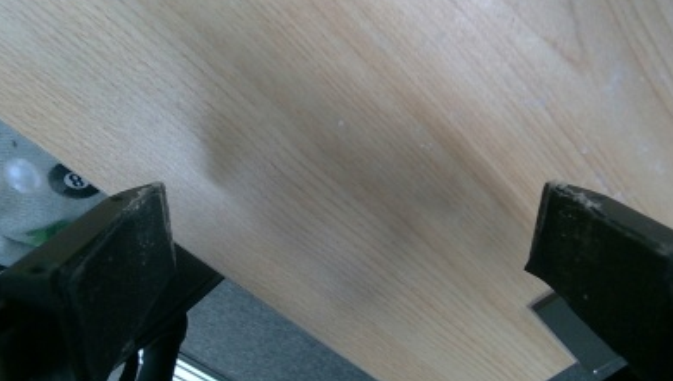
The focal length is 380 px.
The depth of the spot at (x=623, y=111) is 10.9 centimetres.
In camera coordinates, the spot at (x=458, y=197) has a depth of 11.8 centimetres.
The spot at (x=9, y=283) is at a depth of 5.2 centimetres.
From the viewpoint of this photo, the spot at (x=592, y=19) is 9.9 centimetres away.
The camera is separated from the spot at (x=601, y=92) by 10.7 centimetres.
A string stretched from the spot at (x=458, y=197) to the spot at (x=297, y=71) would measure 6.2 centimetres.
